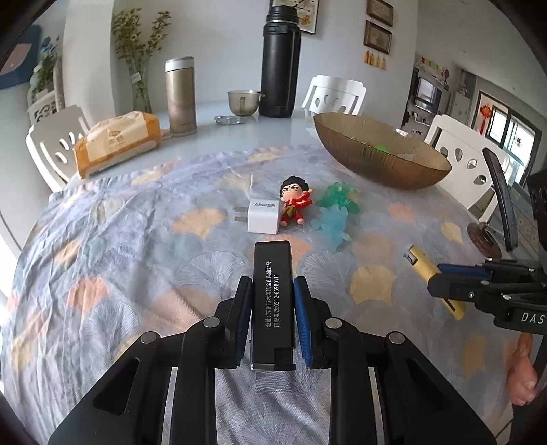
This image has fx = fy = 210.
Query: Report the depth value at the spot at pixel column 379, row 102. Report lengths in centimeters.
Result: Around 115 cm
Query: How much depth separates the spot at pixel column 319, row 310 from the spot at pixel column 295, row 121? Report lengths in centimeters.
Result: Around 49 cm
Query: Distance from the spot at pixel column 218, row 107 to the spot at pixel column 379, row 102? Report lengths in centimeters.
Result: Around 115 cm
